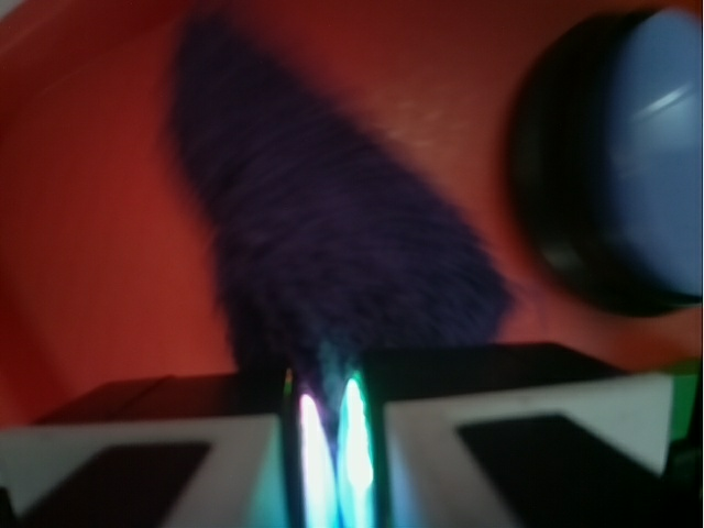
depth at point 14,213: 10.4 cm
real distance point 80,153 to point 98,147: 0.6 cm
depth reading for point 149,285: 10.9 cm
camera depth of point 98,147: 10.4 cm
